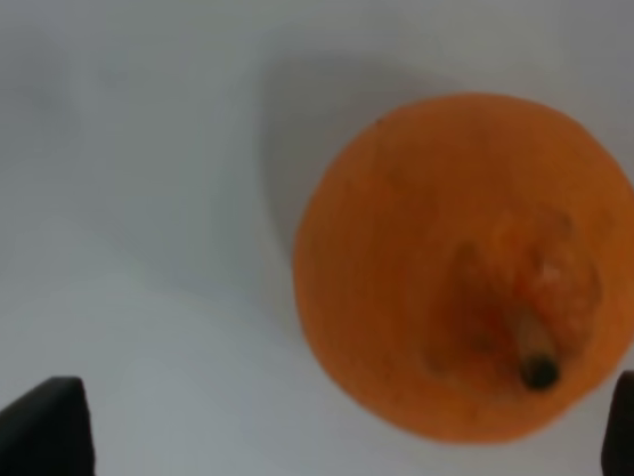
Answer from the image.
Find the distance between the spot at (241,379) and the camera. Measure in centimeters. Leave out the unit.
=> 18.4
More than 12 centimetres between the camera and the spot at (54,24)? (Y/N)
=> Y
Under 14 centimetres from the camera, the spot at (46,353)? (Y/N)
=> N
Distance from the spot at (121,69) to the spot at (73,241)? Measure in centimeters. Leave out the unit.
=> 4.8
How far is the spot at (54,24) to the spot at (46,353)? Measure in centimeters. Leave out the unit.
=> 8.9
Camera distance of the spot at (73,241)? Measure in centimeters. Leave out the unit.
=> 19.0
